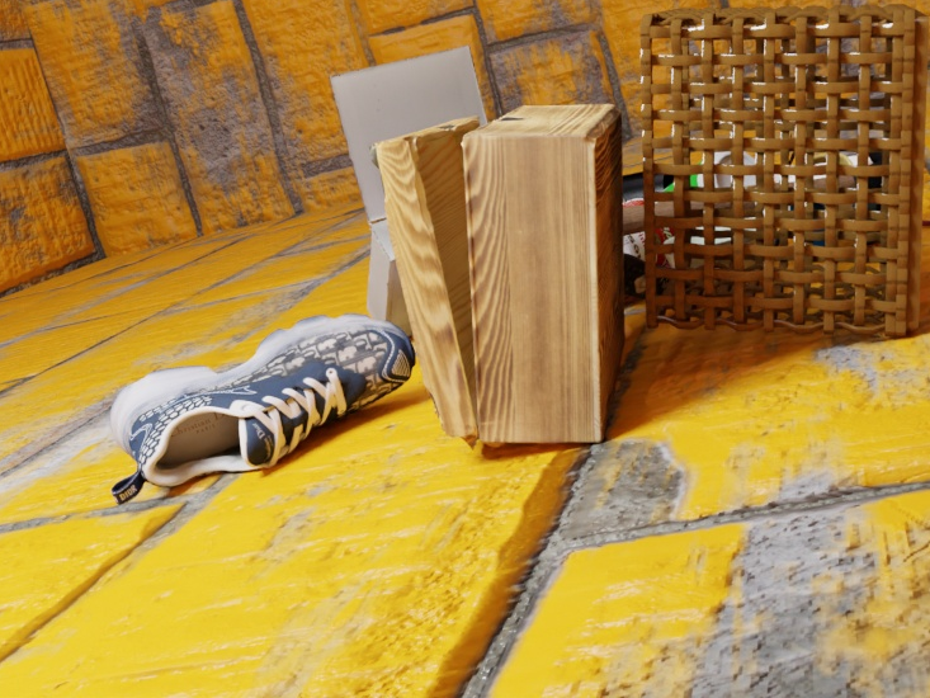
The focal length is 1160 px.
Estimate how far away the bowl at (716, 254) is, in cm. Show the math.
Edge pixels: (654, 260), (762, 260)
Actual size ~ 11.2 cm
Apparent size = 762 - 654 = 108 px
Depth = focal length * actual size / apparent size = 1160 * 11.2 / 108 = 120.3 cm
